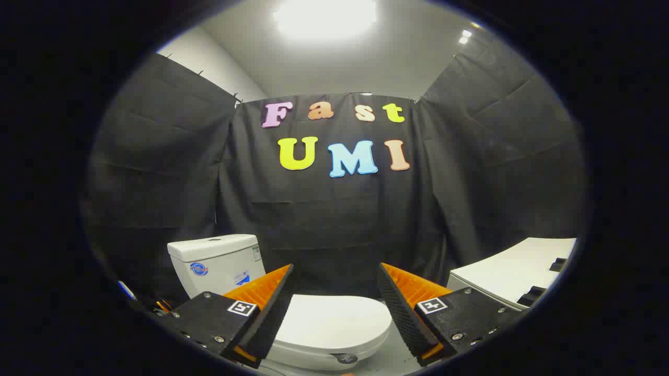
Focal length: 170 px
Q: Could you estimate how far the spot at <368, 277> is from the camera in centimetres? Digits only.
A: 108.5
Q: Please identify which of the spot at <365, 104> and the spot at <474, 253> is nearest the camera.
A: spot at <474, 253>
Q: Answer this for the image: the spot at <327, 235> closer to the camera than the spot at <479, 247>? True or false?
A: False.
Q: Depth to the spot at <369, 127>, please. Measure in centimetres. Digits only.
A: 137.3
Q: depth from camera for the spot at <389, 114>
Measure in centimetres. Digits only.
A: 143.4
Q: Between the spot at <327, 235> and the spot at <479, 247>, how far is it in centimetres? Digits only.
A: 94.8
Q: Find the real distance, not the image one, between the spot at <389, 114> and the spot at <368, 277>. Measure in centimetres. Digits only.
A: 162.5
